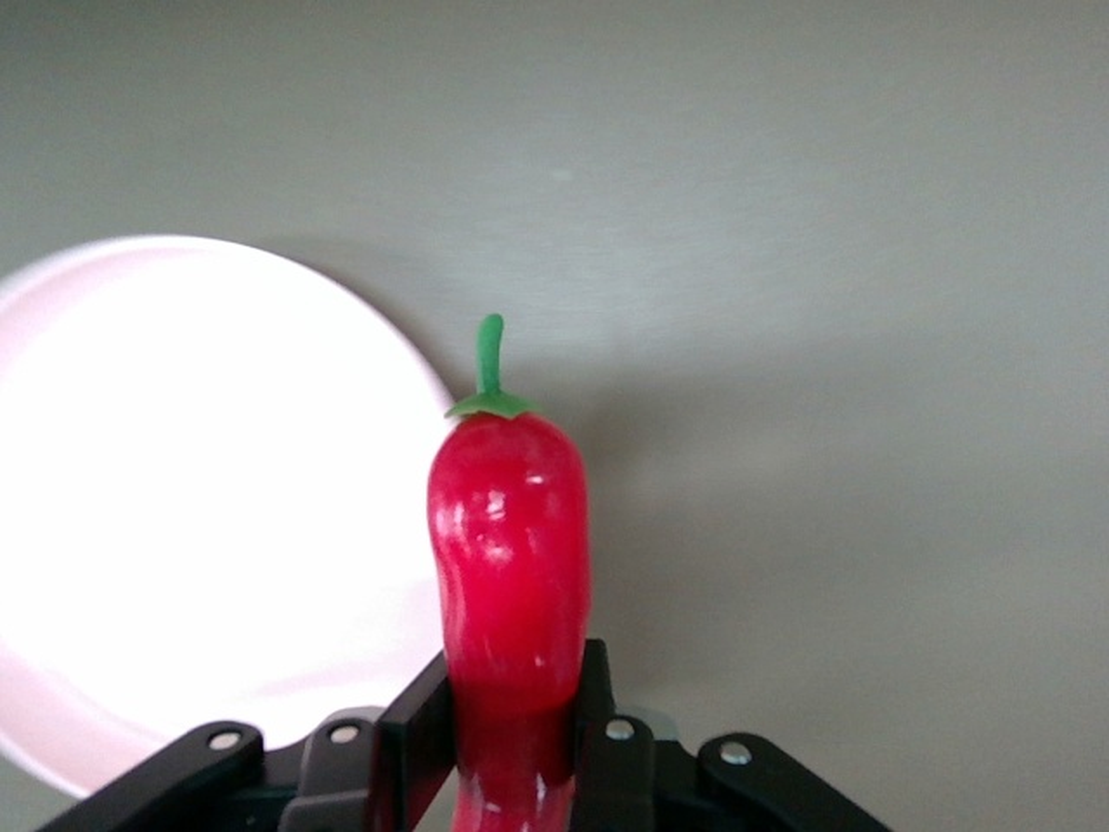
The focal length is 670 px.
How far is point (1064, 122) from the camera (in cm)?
21.8
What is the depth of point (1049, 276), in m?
0.223
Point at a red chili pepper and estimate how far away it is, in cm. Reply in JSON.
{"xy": [506, 486], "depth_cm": 12.1}
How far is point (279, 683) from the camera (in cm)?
23.8
